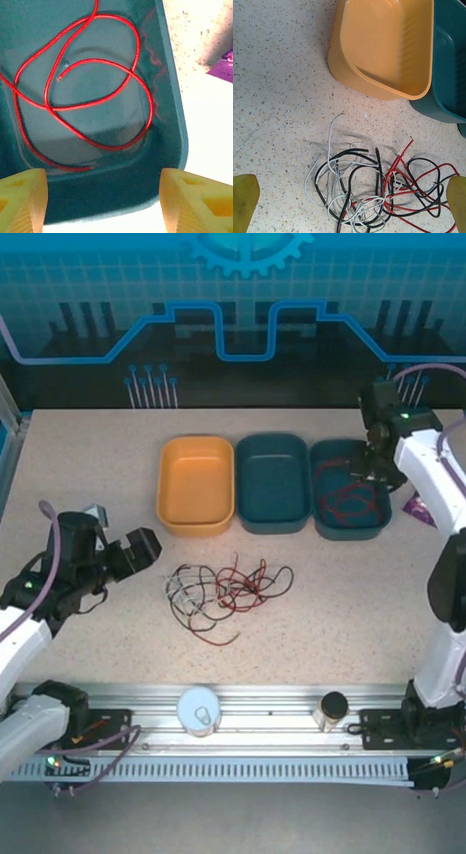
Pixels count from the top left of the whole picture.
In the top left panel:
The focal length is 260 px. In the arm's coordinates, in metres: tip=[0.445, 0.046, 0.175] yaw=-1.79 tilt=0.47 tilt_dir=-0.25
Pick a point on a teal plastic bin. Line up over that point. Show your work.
Teal plastic bin: at (168, 89)
Going straight down, the gripper lands at: (99, 123)
Error right in the image ≈ 0.052 m
Error up in the image ≈ 0.031 m
Image right, in the arm's axes = (cos(yaw), sin(yaw)) = (cos(-1.79), sin(-1.79)) = (-0.217, -0.976)
Image up, in the arm's axes = (-sin(yaw), cos(yaw)) = (0.976, -0.217)
Move = error right * image right + error up * image up = 0.052 * (-0.217, -0.976) + 0.031 * (0.976, -0.217) = (0.019, -0.057) m
Goal = tip + move = (0.445, 0.046) + (0.019, -0.057) = (0.464, -0.011) m
Length of the move = sqrt(0.019^2 + (-0.057)^2) = 0.060 m
Lined up already (within 0.02 m)? 0.060 >= 0.02, so no
